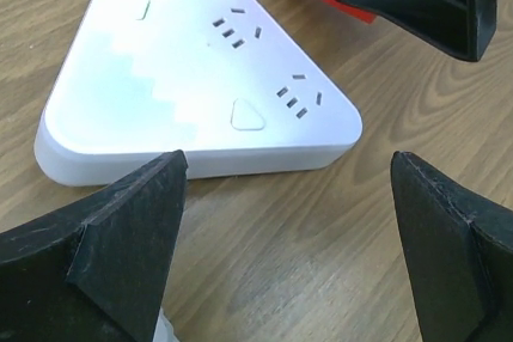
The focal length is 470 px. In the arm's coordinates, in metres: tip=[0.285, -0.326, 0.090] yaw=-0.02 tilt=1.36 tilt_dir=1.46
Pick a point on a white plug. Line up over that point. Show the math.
White plug: at (179, 63)
Where the gripper would land: (230, 214)
Gap right in the picture ≈ -0.035 m
Gap up in the picture ≈ 0.048 m
Picture right, in the arm's axes = (cos(yaw), sin(yaw)) = (cos(-0.02), sin(-0.02)) = (1.000, -0.020)
Picture up, in the arm's axes = (-sin(yaw), cos(yaw)) = (0.020, 1.000)
Move = gap right × picture right + gap up × picture up = -0.035 × (1.000, -0.020) + 0.048 × (0.020, 1.000) = (-0.034, 0.049) m
Goal = tip + move = (0.285, -0.326) + (-0.034, 0.049) = (0.251, -0.277) m
Length of the move = √((-0.034)² + 0.049²) = 0.060 m
Lined up before the move (within 0.02 m)? 0.060 ≥ 0.02, so no
